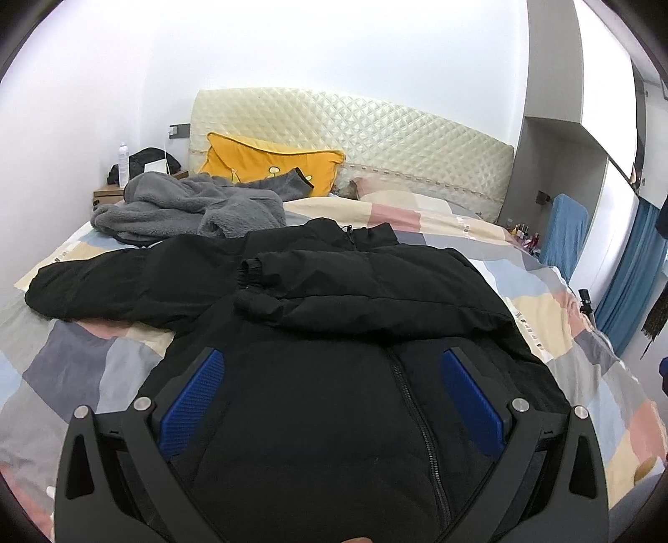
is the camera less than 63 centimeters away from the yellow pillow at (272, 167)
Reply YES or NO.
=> NO.
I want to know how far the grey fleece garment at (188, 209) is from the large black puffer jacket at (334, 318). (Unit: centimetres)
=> 51.3 centimeters.
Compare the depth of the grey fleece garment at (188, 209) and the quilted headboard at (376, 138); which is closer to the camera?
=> The grey fleece garment.
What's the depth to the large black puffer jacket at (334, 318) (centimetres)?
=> 29.6 centimeters.
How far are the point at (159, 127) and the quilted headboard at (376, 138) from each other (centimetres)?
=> 123.1 centimeters.
